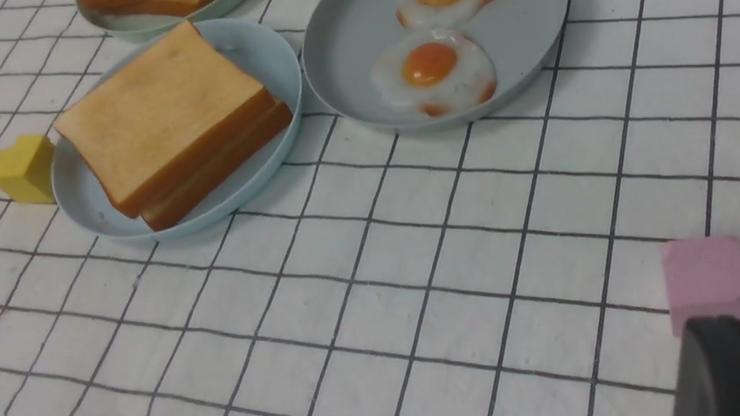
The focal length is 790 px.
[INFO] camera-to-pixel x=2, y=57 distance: 71.6 cm
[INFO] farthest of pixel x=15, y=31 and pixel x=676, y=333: pixel x=15, y=31
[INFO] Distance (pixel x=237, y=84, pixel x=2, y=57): 30.7 cm
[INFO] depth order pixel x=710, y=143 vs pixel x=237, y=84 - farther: pixel x=237, y=84
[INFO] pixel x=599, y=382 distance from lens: 37.8 cm
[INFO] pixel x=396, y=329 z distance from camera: 43.4 cm
